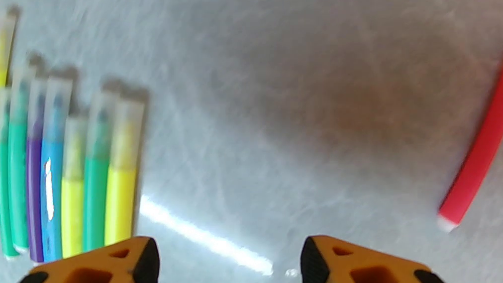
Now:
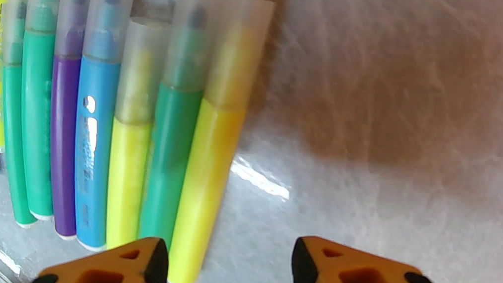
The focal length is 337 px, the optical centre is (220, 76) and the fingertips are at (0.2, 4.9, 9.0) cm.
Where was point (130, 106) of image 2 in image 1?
[70, 170]
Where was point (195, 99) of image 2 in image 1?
[105, 164]
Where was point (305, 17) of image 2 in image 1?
[166, 111]
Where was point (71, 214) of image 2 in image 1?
[40, 245]
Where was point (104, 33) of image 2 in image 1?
[54, 124]
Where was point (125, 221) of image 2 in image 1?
[73, 248]
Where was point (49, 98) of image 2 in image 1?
[24, 165]
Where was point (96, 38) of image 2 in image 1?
[49, 127]
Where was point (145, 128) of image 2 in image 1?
[79, 183]
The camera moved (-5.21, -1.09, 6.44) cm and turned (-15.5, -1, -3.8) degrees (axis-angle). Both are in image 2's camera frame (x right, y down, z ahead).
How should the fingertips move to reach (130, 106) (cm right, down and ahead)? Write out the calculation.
Same point in image 1: (70, 170)
Lens distortion: too large to triangulate
Estimated depth ≈ 11.3 cm
Right of the camera = (x − centre x) × depth ÷ focal length = (130 − 220) × 11.3 ÷ 337 = -3.0 cm
Down from the camera = (y − centre y) × depth ÷ focal length = (106 − 76) × 11.3 ÷ 337 = 1.0 cm
From the fingertips = (right, down, depth) − fingertips = (-3.0, 1.0, 11.3) − (0.2, 4.9, 9.0) = (-3.2, -3.9, 2.3) cm
Between the fingers? no
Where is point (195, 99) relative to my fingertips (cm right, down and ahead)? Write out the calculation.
Same point in image 1: (105, 164)
Lens distortion: too large to triangulate
Estimated depth ≈ 10.9 cm
Right of the camera = (x − centre x) × depth ÷ focal length = (195 − 220) × 10.9 ÷ 337 = -0.8 cm
Down from the camera = (y − centre y) × depth ÷ focal length = (99 − 76) × 10.9 ÷ 337 = 0.7 cm
From the fingertips = (right, down, depth) − fingertips = (-0.8, 0.7, 10.9) − (0.2, 4.9, 9.0) = (-1.0, -4.2, 1.9) cm
Between the fingers? no
